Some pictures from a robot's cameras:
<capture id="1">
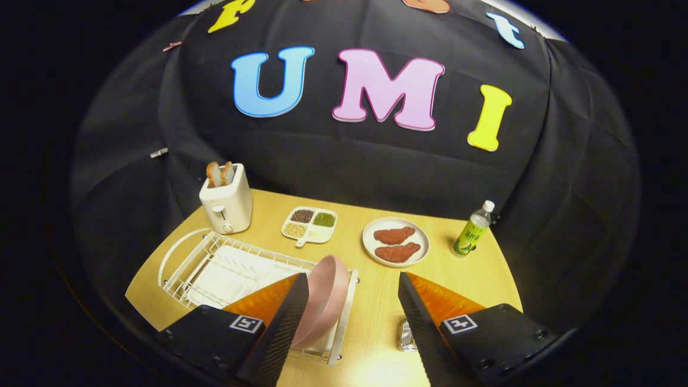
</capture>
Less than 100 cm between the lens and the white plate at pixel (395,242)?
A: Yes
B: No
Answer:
A
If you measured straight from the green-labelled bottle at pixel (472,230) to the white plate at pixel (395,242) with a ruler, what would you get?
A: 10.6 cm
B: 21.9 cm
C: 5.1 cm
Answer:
B
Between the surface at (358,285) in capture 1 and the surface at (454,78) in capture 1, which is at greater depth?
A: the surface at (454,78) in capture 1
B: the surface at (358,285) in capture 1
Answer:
A
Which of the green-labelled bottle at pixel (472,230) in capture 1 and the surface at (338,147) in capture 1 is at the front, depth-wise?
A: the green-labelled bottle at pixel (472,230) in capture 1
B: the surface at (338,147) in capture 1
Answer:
A
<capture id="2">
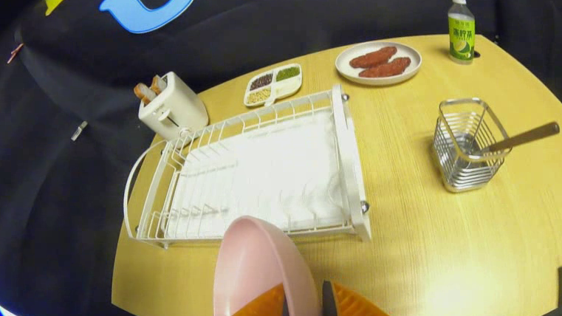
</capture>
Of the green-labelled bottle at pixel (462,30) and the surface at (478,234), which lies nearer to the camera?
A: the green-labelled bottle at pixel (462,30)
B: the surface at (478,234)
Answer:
B
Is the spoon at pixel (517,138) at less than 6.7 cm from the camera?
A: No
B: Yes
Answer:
A
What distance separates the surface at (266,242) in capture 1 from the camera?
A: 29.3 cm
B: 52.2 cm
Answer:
B
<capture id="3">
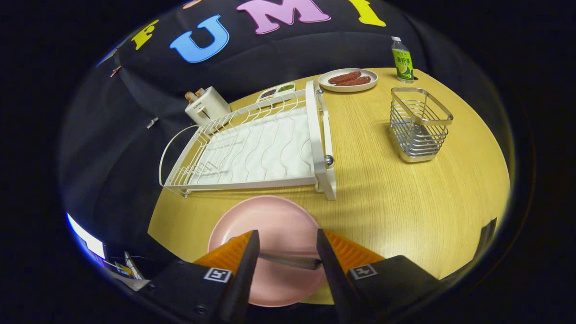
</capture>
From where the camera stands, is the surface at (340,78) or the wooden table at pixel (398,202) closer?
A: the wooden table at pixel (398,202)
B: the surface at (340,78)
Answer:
A
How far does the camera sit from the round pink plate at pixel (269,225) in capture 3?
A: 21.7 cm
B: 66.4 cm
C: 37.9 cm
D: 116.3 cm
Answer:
A
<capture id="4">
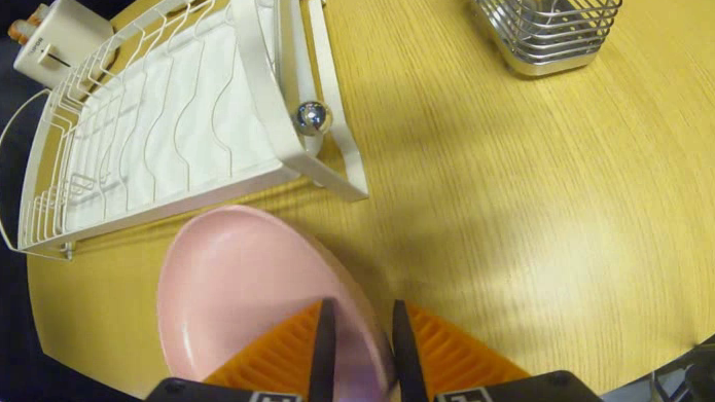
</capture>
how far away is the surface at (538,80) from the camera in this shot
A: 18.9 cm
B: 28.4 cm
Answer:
A
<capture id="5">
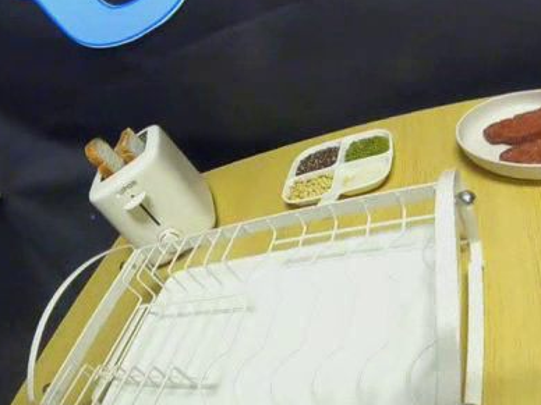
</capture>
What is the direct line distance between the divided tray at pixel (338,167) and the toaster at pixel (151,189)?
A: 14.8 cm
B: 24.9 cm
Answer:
B
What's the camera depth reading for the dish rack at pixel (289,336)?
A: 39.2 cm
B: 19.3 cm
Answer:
A
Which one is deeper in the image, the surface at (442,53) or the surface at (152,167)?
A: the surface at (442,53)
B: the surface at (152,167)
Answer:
A
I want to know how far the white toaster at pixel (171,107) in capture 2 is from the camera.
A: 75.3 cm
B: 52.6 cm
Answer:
B
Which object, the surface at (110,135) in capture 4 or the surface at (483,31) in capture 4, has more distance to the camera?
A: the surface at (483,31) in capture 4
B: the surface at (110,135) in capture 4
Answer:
B
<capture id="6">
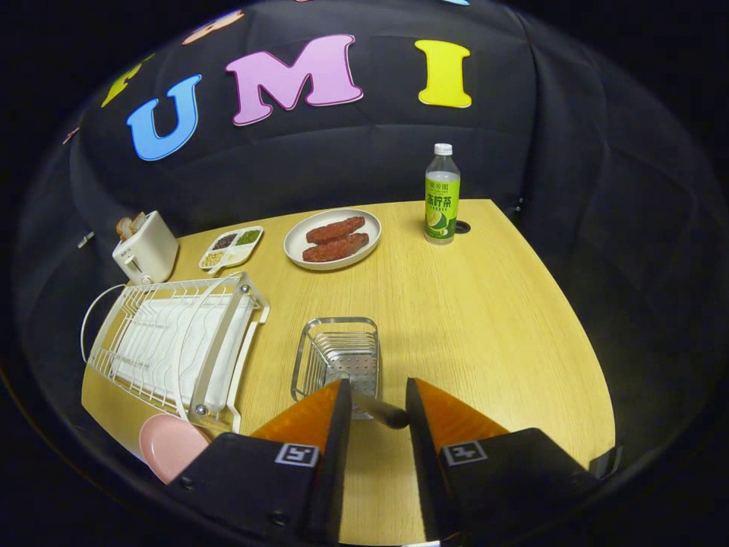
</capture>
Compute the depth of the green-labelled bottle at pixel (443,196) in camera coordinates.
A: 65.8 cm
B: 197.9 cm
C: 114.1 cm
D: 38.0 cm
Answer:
D
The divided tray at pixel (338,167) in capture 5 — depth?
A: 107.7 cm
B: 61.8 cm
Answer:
B
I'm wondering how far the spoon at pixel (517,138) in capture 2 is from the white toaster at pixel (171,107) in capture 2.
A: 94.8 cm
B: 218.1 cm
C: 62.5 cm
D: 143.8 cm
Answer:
C
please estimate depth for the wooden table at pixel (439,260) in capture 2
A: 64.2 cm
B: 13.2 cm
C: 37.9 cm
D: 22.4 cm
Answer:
D
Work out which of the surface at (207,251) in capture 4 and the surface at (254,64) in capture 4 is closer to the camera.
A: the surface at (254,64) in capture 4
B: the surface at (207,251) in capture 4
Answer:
A
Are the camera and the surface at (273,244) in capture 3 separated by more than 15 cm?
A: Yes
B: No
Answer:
A
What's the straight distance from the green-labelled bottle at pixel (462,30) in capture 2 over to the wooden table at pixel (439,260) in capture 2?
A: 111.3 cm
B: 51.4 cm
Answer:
B
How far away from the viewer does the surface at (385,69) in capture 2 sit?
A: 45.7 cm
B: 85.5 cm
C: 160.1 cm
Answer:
A
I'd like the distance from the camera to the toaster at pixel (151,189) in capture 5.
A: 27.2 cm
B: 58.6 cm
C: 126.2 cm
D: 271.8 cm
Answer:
B
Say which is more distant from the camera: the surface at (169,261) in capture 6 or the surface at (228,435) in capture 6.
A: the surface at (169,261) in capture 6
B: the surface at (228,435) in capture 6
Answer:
A
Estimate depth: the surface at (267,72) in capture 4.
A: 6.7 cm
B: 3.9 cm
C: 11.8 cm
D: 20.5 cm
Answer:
C
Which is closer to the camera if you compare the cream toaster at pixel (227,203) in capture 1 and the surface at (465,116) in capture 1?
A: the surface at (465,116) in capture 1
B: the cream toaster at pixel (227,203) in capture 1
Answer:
B
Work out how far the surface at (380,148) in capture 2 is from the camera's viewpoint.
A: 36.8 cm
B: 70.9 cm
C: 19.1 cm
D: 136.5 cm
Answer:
A
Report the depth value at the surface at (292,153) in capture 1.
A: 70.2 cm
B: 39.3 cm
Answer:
A
